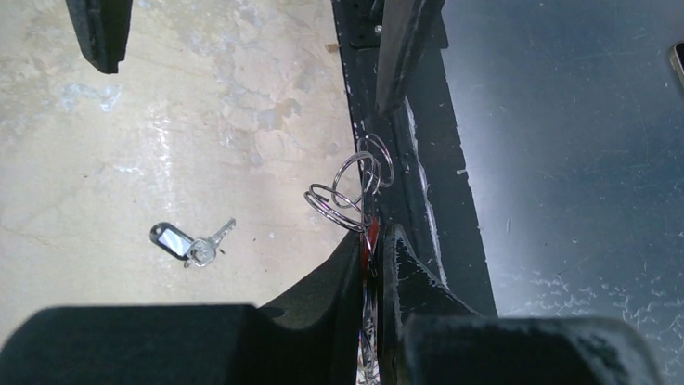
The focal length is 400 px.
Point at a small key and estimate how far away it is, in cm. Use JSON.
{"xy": [200, 254], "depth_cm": 38.7}
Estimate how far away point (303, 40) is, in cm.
45.1
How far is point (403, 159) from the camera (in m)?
0.427
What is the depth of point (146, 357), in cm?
3.2
